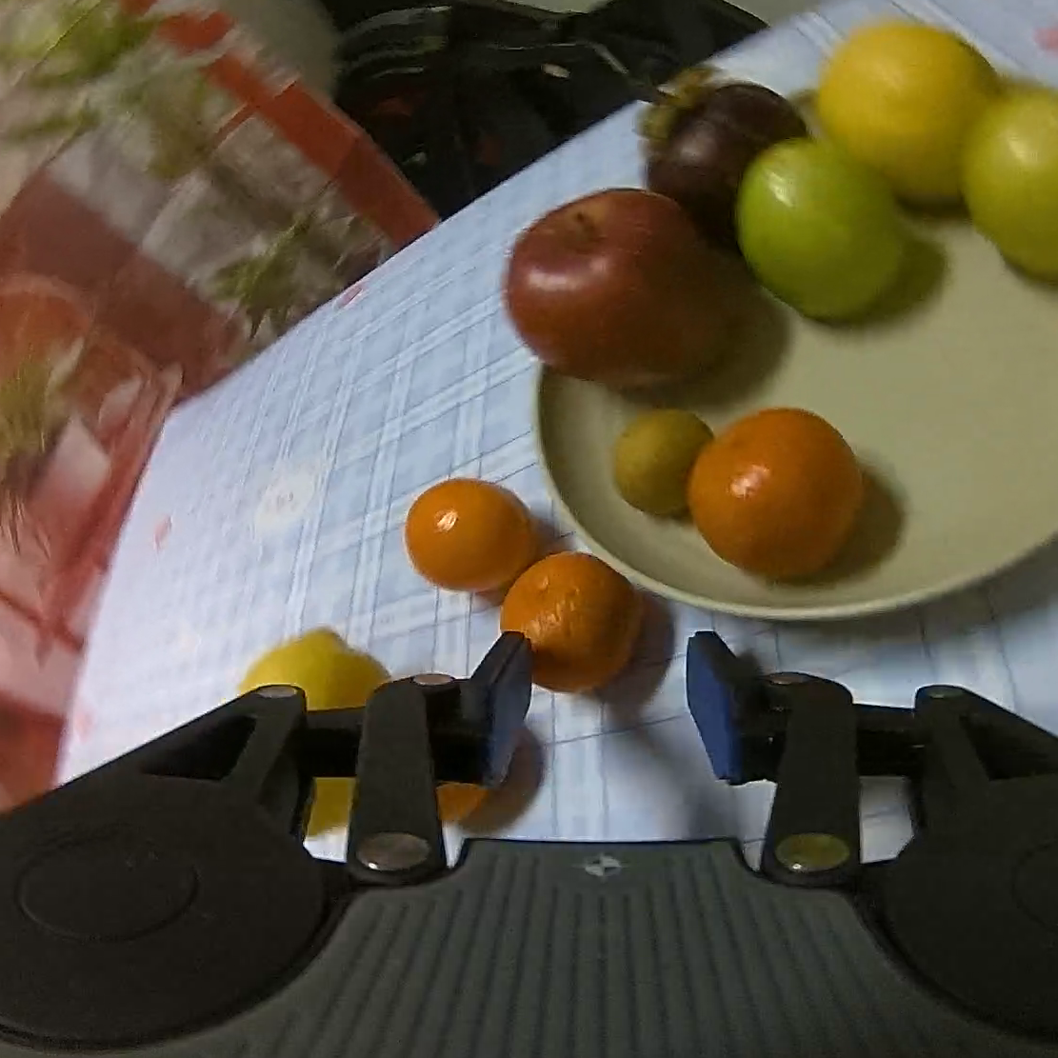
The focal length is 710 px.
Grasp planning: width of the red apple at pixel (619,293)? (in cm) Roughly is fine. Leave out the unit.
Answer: 6
